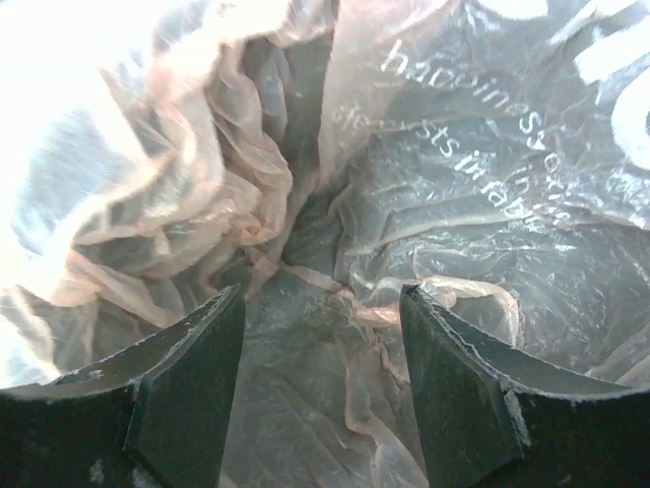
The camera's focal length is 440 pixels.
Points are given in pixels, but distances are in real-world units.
distance from point (16, 175) to point (234, 334)	2.8 inches
range to point (234, 334)	5.0 inches
camera depth of point (481, 411)	2.8 inches
point (89, 443) camera range	2.1 inches
estimated depth of point (98, 422)	2.1 inches
larger camera distance point (152, 388) or point (16, 175)	point (16, 175)
